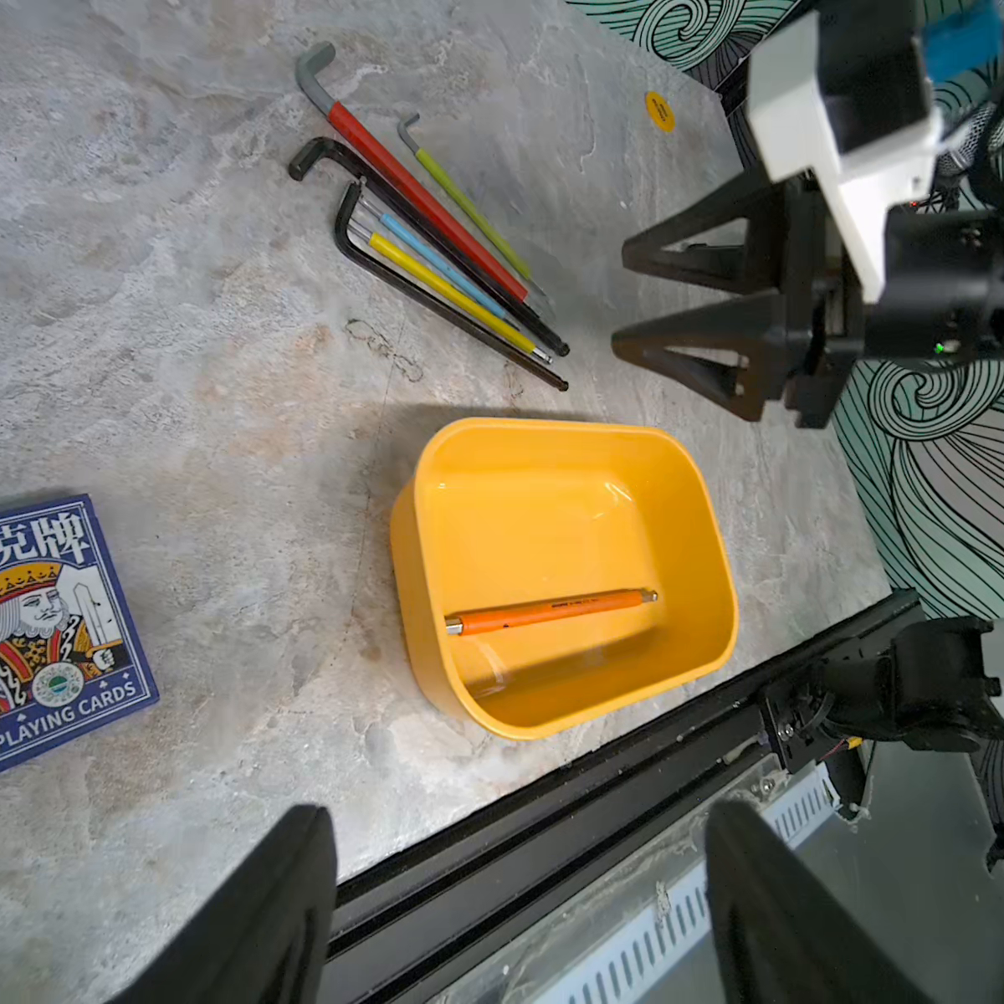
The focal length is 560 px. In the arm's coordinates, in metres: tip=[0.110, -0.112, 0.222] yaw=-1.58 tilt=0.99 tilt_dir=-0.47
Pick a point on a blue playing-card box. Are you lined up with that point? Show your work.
Blue playing-card box: pixel (25, 635)
Where the gripper would land if lowered straight down: (256, 777)
Error right in the image ~ -0.096 m
Error up in the image ~ 0.051 m
Image right, in the arm's axes = (cos(yaw), sin(yaw)) = (cos(-1.58), sin(-1.58)) = (-0.009, -1.000)
Image up, in the arm's axes = (-sin(yaw), cos(yaw)) = (1.000, -0.009)
Move = error right * image right + error up * image up = -0.096 * (-0.009, -1.000) + 0.051 * (1.000, -0.009) = (0.052, 0.096) m
Goal = tip + move = (0.110, -0.112) + (0.052, 0.096) = (0.162, -0.016) m
Distance to move = sqrt(0.052**2 + 0.096**2) = 0.109 m
Lined up (within 0.02 m)? 0.109 >= 0.02, so no
